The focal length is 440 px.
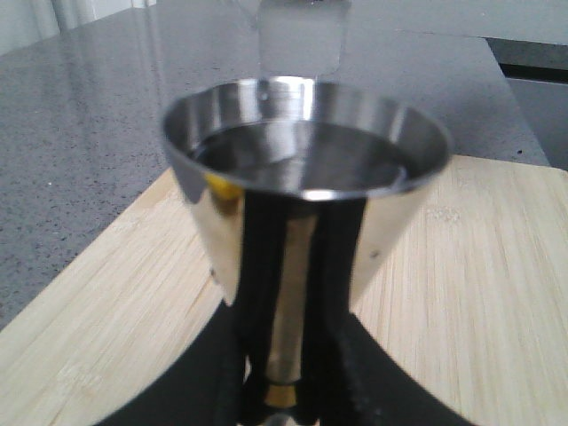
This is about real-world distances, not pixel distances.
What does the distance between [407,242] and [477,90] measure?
341 mm

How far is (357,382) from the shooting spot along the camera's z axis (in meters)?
0.07

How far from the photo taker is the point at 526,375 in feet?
0.60

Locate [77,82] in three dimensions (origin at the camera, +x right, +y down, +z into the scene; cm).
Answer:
(-23.0, -12.5, 49.1)

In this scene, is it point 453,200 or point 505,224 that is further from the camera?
point 453,200

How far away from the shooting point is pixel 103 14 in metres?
0.75

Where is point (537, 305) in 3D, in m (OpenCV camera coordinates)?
(0.123, 0.054, 0.215)

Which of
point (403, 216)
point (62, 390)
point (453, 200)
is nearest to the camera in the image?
point (403, 216)

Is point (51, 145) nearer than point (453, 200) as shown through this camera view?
No

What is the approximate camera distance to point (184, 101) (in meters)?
0.08

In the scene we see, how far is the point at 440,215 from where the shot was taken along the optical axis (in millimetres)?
275

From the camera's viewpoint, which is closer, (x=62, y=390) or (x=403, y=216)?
(x=403, y=216)

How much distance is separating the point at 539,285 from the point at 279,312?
0.684ft

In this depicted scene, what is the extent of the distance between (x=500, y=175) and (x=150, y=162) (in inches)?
10.44

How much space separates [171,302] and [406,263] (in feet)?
0.41

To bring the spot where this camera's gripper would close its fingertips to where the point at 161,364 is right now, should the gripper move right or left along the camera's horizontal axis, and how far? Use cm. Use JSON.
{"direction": "left", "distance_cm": 5.0}

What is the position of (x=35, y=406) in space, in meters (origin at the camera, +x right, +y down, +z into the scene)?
(-0.092, 0.078, 0.164)

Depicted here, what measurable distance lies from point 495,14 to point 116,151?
819 millimetres

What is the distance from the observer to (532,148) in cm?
39.6

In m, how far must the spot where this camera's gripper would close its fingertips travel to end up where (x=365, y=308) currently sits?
0.10

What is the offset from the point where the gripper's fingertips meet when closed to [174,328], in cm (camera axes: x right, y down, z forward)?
(-4.9, 2.6, 7.9)

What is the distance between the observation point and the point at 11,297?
0.23m

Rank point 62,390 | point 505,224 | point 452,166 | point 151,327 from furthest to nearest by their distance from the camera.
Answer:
point 452,166
point 505,224
point 151,327
point 62,390

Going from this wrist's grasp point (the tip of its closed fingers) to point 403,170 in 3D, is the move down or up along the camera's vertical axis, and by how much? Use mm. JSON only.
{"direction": "up", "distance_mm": 38}

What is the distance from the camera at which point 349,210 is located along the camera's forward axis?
5.4 centimetres

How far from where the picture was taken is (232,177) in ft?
0.28

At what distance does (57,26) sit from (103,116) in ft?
1.12
